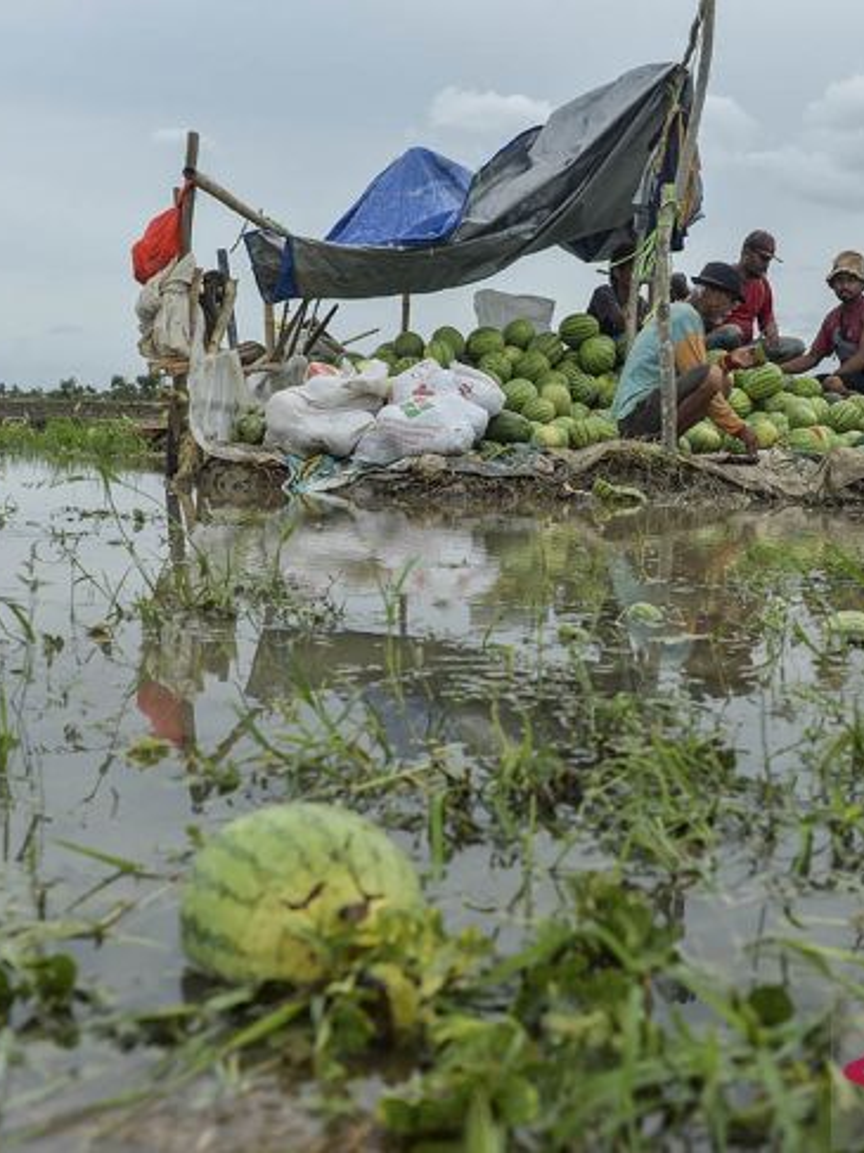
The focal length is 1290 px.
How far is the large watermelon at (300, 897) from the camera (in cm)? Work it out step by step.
Endpoints: (181, 897), (424, 897)
Actual span ~ 32.7 cm
Span in the image = 424 - 181 = 243 px
Depth = focal length * actual span / span in the image = 1290 * 32.7 / 243 = 173.6 cm
